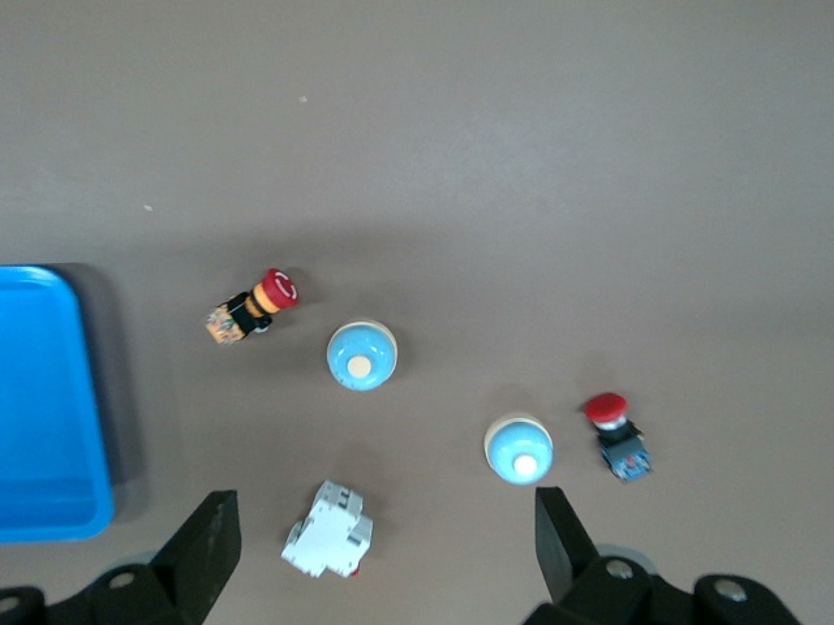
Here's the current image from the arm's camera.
<question>Is the white breaker at 329,531 positioned to the left or right of the gripper in this frame? Tell me briefly.</question>
<answer>Should be left.</answer>
<question>For alignment with the white breaker at 329,531, how much vertical motion in the tool frame does the gripper need? Measure in centimetres. Answer in a sentence.</question>
<answer>Shift 18.1 centimetres down to line up.</answer>
<question>depth of the white breaker at 329,531
Measure in centimetres. Tell me briefly.</question>
<answer>Estimated at 47.5 centimetres.</answer>
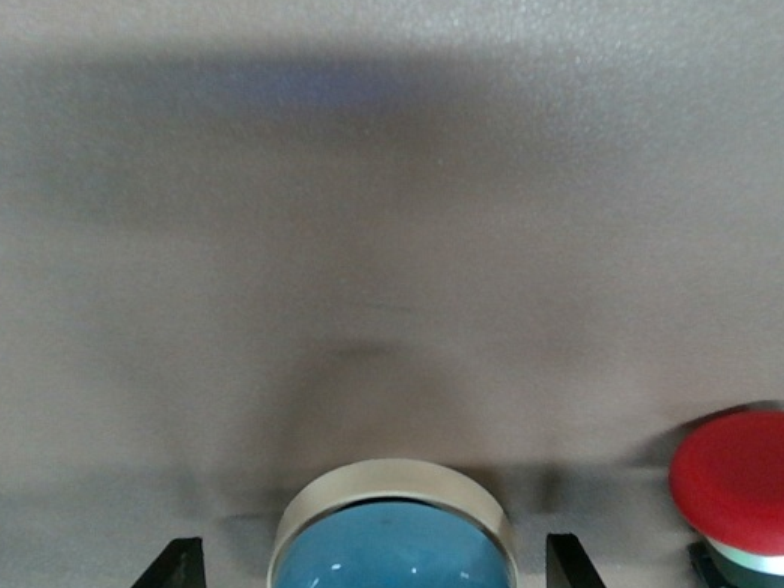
<question>Is the red push-button at 778,484 positioned to the left or right of the gripper in this frame? Tell me briefly.</question>
<answer>Should be right.</answer>
<question>For alignment with the red push-button at 778,484, how much vertical motion in the tool frame does the gripper need? Measure in centimetres. Answer in a sentence.</question>
<answer>Shift 3.5 centimetres up to line up.</answer>
<question>depth of the red push-button at 778,484
Measure in centimetres. Tell me briefly.</question>
<answer>Estimated at 11.4 centimetres.</answer>
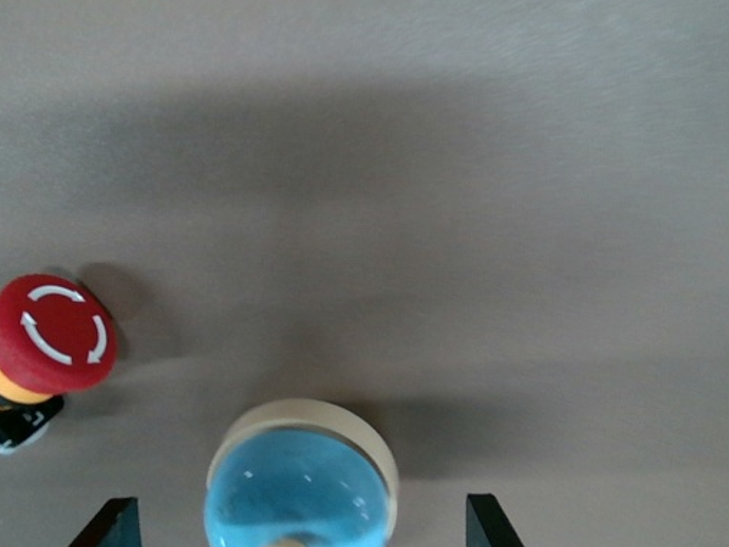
<question>depth of the blue bell at 300,510
Measure in centimetres. Tell me briefly.</question>
<answer>Estimated at 15.9 centimetres.</answer>
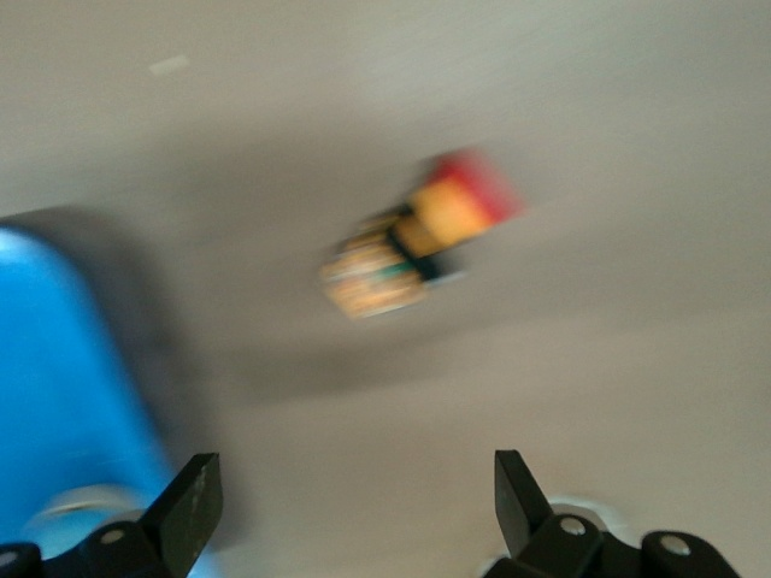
<question>depth of the red-capped push button at 413,243
Measure in centimetres. Tell me briefly.</question>
<answer>Estimated at 19.9 centimetres.</answer>
